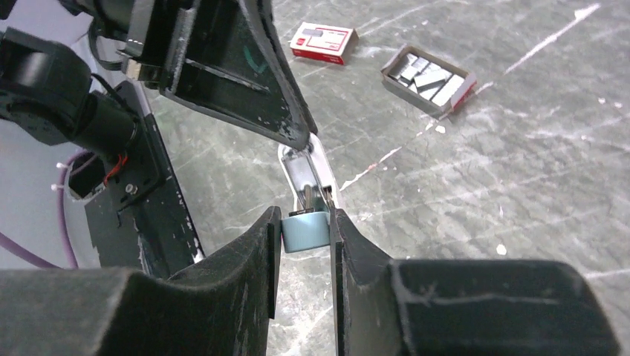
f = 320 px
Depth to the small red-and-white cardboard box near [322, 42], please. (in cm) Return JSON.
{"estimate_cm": 35.3}
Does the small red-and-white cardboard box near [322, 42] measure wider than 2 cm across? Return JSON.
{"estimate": true}
